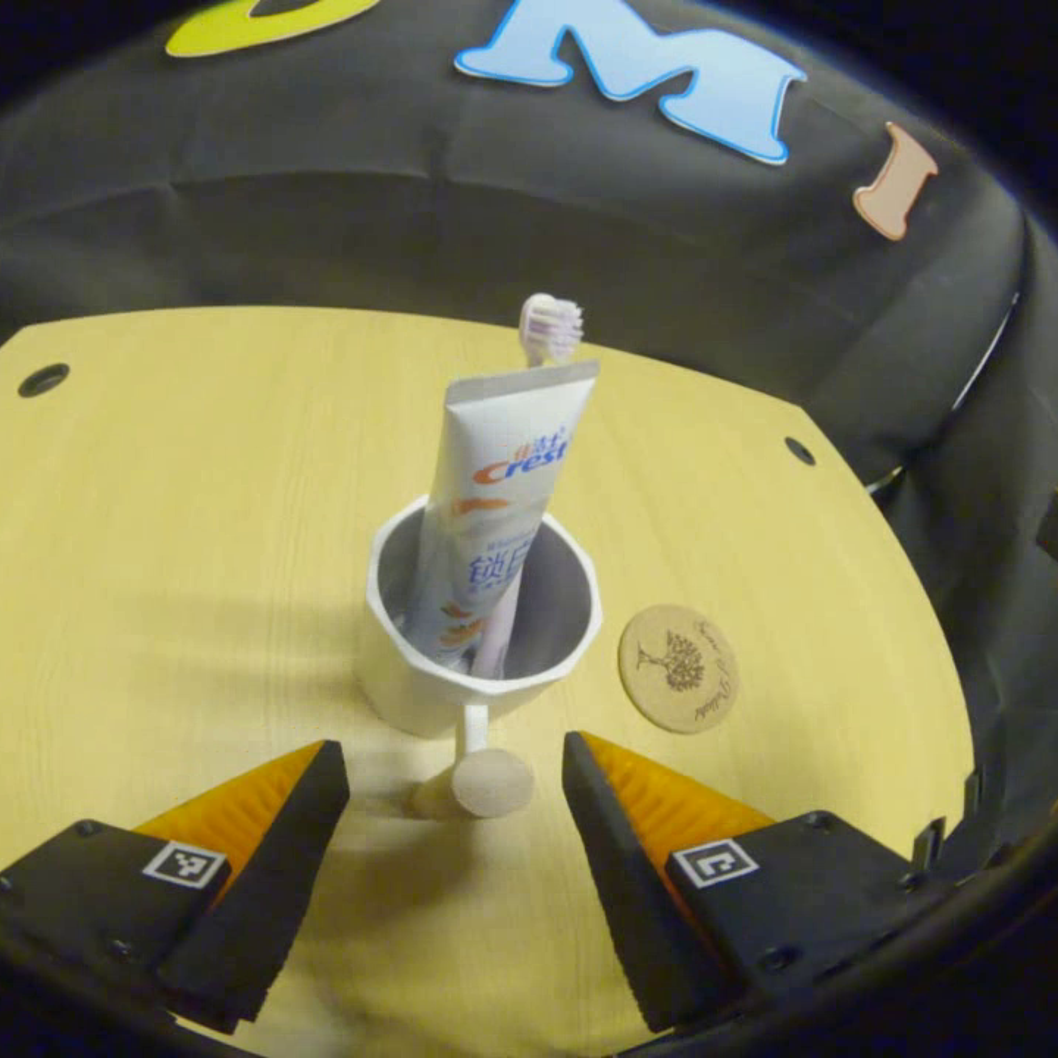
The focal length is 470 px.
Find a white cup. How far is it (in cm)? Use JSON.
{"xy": [418, 692], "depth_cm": 16.1}
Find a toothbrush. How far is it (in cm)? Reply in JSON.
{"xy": [548, 318], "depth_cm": 12.2}
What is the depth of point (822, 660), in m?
0.319
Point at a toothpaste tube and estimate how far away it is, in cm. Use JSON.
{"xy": [515, 409], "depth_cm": 11.2}
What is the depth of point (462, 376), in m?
0.434
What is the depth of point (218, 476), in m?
0.298
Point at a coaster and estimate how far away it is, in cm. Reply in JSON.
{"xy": [678, 666], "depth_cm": 28.3}
